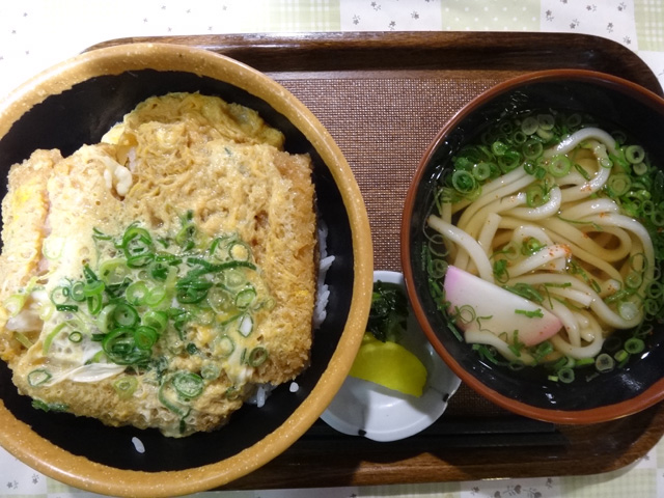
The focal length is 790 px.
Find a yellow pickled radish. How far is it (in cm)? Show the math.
Pixel: (389, 366)
Edge pixels: (358, 352), (425, 382)
Span in the image = sqrt((425 - 358)^2 + (382 - 352)^2) = 73 px
True span: about 3.8 cm
Depth = focal length * true span / span in the image = 790 * 3.8 / 73 = 41.1 cm
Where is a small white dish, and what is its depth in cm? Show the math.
Pixel: (391, 404)
Edge pixels: (360, 435), (431, 346)
Span in the image = sqrt((431 - 360)^2 + (435 - 346)^2) = 114 px
True span: about 5.9 cm
Depth = focal length * true span / span in the image = 790 * 5.9 / 114 = 40.9 cm
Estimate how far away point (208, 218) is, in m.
0.355
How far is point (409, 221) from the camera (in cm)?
37.7
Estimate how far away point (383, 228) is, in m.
0.425
